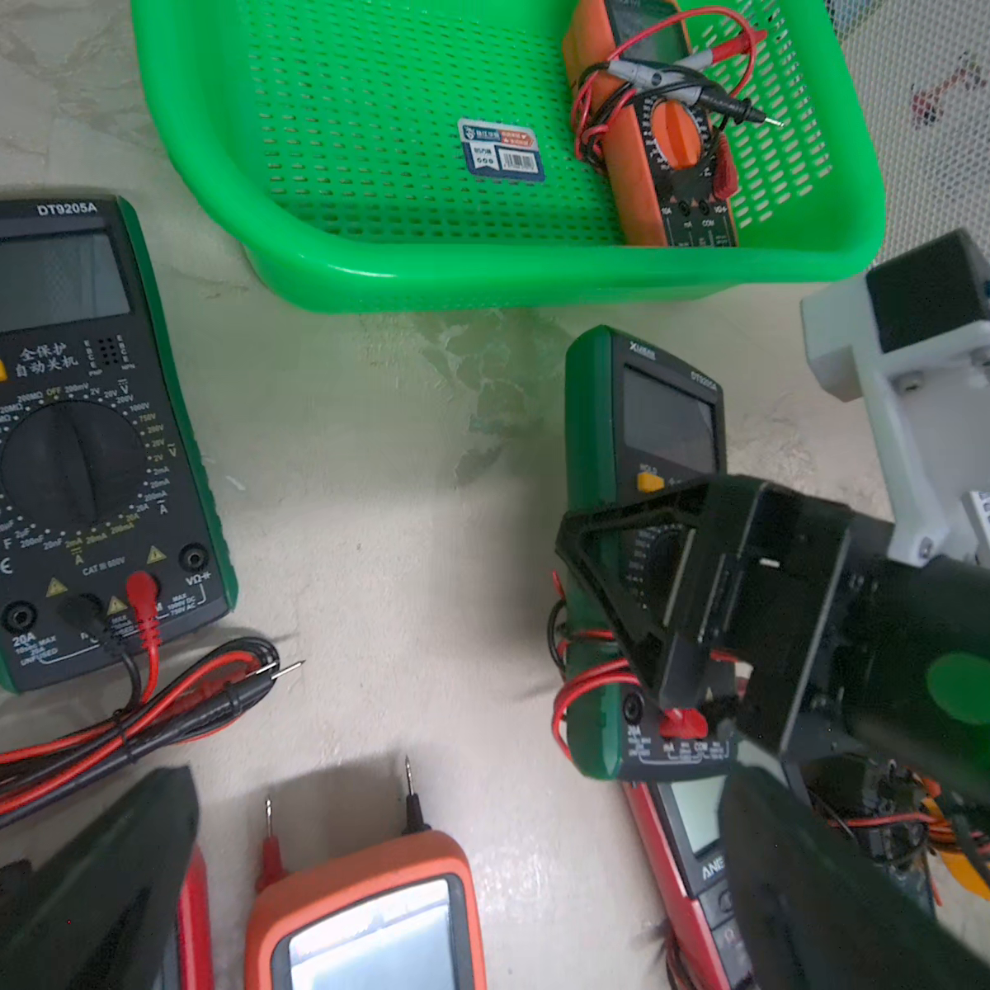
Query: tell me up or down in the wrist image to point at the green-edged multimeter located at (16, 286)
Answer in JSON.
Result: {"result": "up"}
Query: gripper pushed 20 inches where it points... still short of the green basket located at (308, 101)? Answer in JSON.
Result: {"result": false}
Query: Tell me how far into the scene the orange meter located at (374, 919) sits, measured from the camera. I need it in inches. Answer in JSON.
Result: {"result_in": 7.4}
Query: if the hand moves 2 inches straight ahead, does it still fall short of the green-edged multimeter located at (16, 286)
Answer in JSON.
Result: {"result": true}
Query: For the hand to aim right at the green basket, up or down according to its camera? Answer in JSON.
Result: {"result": "up"}
